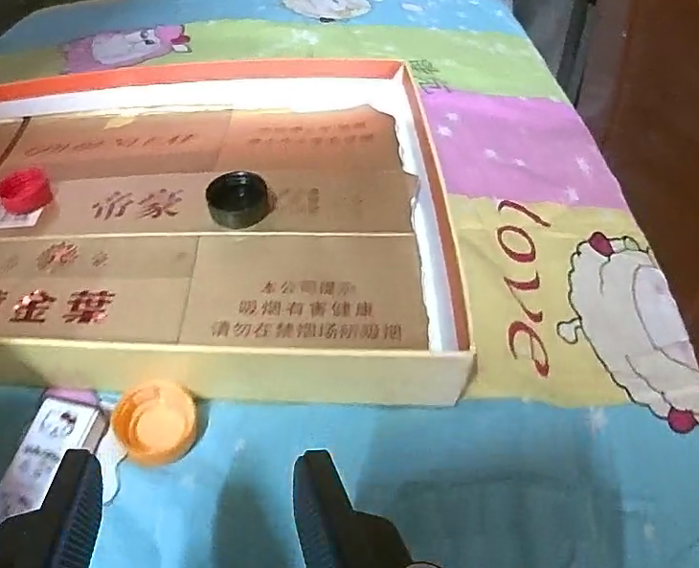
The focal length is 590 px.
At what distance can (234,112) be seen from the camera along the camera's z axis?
36.2cm

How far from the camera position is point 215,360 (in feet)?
0.64

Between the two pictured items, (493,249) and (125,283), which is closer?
(125,283)

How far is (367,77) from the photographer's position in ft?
1.17

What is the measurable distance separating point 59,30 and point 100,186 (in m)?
0.33

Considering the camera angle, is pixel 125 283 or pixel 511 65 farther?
pixel 511 65

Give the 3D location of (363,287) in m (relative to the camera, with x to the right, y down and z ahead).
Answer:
(0.006, 0.002, 0.259)

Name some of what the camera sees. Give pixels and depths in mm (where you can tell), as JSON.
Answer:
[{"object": "black cap", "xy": [237, 200], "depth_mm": 274}, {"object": "flat printed pack", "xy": [41, 471]}, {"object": "light orange cap", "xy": [156, 420], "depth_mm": 201}, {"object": "red cap", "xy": [24, 189], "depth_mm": 282}, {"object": "shallow cardboard box", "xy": [443, 251], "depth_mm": 248}, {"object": "cartoon cloth", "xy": [549, 155], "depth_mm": 351}]

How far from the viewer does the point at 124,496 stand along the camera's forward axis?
184mm

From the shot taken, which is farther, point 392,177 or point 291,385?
point 392,177

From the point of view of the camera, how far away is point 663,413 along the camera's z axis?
8.78 inches

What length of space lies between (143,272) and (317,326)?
3.33 inches

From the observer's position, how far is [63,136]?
1.134 ft

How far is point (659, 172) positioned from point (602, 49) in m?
0.35

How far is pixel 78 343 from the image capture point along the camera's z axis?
0.622 ft

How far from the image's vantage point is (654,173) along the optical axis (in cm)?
79.1

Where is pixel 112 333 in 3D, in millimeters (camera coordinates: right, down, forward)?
(-99, 21, 233)

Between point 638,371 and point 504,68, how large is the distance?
287 mm
